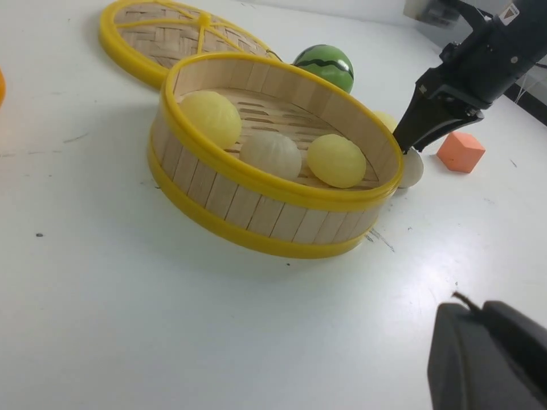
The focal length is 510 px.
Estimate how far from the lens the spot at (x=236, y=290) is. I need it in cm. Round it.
36 cm.
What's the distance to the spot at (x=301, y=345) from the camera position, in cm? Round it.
34 cm.
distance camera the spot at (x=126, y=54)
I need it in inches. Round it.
21 in.
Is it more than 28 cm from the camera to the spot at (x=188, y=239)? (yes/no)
Yes.
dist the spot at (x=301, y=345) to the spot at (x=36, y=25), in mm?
442 mm.
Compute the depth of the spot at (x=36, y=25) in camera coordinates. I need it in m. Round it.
0.55 m.
